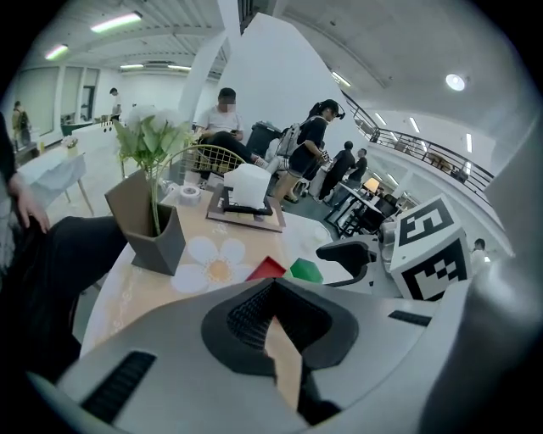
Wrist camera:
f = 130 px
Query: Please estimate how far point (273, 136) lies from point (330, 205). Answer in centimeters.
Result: Around 215.3 cm.
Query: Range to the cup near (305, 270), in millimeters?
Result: Around 203 mm.
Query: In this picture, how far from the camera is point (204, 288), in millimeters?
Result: Around 197 mm.
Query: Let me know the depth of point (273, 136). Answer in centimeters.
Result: Around 210.3 cm.
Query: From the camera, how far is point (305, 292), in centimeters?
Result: Around 7.7 cm.
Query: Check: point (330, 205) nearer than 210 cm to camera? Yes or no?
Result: No.
